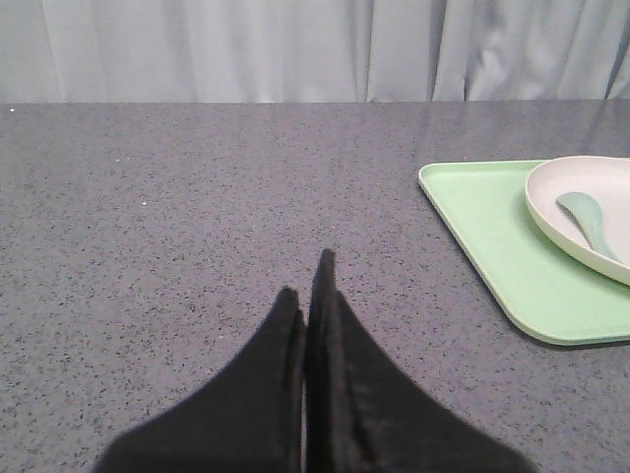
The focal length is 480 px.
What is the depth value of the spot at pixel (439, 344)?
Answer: ~34.5 cm.
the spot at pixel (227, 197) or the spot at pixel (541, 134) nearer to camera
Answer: The spot at pixel (227, 197).
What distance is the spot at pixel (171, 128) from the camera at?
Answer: ~63.7 cm.
